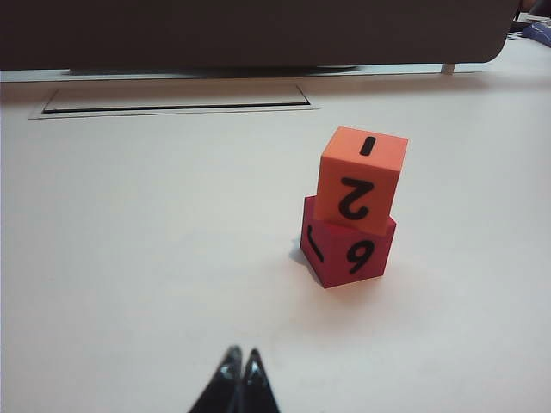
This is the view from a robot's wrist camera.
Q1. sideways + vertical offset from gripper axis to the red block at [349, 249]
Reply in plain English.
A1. It's 5.5 cm to the right and 8.1 cm down.

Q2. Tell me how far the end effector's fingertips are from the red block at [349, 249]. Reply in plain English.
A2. About 19.1 cm straight-line.

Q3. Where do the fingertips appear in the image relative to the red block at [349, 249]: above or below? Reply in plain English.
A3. The fingertips appear below the red block at [349, 249] in the image.

